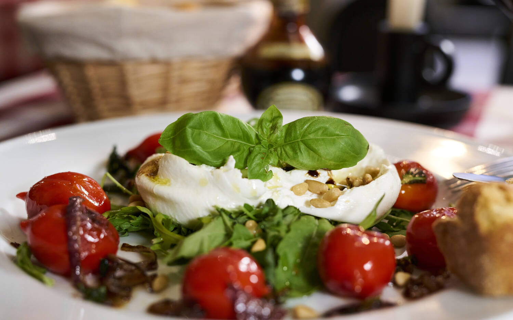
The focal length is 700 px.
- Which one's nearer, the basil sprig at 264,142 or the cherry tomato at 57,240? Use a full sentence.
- The basil sprig at 264,142 and the cherry tomato at 57,240 differ in depth, and the closer of them is the cherry tomato.
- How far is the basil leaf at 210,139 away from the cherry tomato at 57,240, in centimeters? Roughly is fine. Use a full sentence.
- A straight line from the basil leaf at 210,139 to the cherry tomato at 57,240 would be 7cm long.
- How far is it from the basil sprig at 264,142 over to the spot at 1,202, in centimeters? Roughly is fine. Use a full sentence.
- The direct distance between the basil sprig at 264,142 and the spot at 1,202 works out to 11cm.
